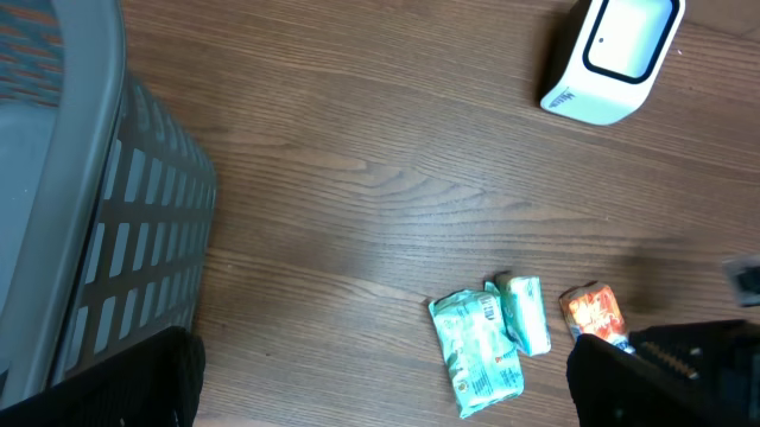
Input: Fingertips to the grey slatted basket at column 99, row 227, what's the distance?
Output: Roughly 5 in
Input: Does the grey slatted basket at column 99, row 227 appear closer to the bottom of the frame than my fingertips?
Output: No
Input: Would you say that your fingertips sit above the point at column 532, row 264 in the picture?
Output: No
